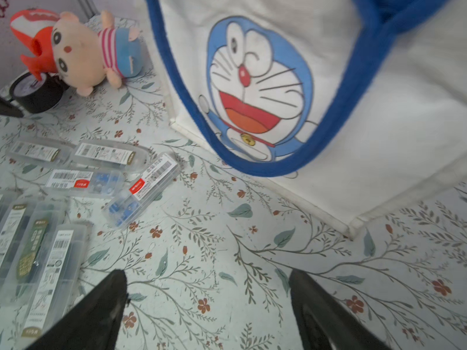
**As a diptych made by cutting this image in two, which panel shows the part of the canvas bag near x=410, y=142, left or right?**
right

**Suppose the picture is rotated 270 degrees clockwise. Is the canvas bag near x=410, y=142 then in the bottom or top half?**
top

